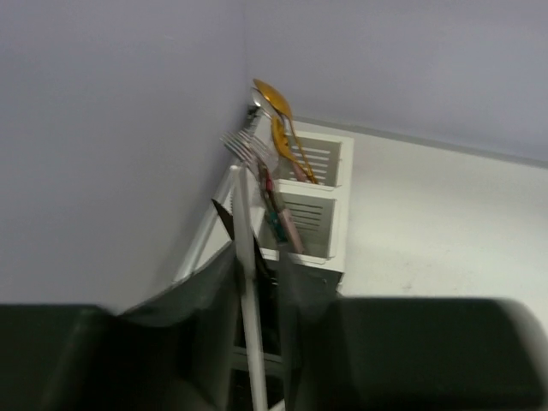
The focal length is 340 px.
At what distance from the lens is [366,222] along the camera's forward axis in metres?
0.508

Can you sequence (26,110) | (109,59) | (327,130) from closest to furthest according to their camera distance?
(26,110) < (109,59) < (327,130)

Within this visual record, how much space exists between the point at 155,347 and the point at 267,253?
282 mm

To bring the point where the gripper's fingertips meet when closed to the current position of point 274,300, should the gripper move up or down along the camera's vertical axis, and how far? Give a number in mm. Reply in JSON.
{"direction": "down", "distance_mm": 71}

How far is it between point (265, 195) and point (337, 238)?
91 millimetres

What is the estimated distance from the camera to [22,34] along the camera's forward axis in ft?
0.648

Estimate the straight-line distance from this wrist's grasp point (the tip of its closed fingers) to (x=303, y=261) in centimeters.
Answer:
18.4

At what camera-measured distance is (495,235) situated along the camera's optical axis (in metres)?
0.492

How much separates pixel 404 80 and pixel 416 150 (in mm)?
123

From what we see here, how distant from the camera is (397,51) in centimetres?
52.3

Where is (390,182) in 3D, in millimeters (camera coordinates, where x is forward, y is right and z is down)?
(553, 200, -47)

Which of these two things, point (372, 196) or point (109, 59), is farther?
point (372, 196)

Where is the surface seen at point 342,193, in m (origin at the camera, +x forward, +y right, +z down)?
(0.375, 0.081, -0.020)

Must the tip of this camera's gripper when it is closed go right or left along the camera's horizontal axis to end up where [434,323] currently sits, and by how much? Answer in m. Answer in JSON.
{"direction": "right", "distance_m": 0.022}

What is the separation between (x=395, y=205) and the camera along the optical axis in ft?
1.726

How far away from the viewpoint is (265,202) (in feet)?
1.210

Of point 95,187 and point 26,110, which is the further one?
point 95,187

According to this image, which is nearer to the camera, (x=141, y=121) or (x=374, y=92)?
(x=141, y=121)

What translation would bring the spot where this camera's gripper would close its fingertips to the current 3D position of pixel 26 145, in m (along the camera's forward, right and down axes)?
(0.065, -0.153, -0.060)

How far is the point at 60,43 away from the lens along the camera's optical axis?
0.729 ft

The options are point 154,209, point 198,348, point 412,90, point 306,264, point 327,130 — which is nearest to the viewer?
point 198,348

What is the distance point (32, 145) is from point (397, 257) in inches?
17.22

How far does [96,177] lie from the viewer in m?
0.286

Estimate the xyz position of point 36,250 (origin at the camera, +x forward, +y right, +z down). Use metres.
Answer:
(0.240, -0.170, 0.029)

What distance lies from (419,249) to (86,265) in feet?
1.382

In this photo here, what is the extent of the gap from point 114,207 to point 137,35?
0.158m

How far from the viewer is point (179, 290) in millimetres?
90
